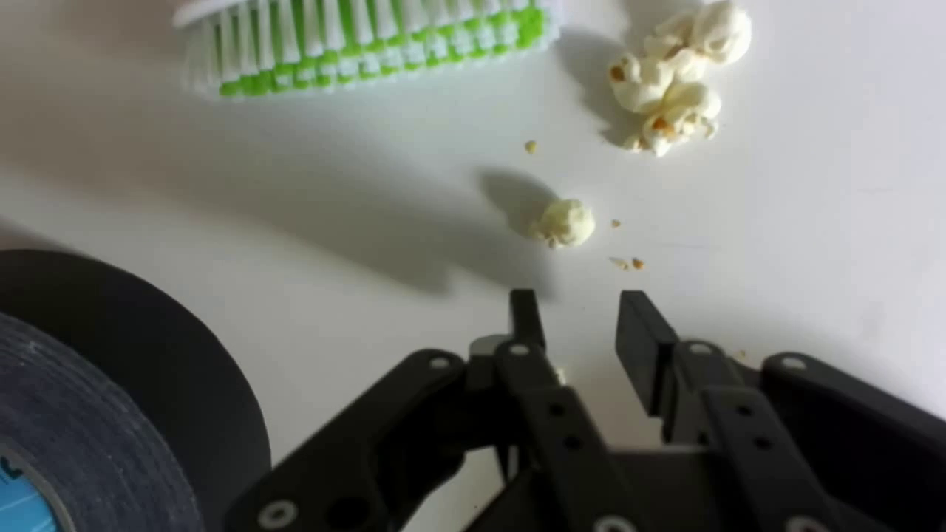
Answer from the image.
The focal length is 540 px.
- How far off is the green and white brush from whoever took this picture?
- 14.0 centimetres.
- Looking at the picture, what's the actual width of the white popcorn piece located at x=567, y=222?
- 1.6 centimetres.
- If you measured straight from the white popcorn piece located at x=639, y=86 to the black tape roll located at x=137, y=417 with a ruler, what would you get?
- 16.8 centimetres.
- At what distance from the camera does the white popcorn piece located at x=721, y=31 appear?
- 15.4 centimetres.
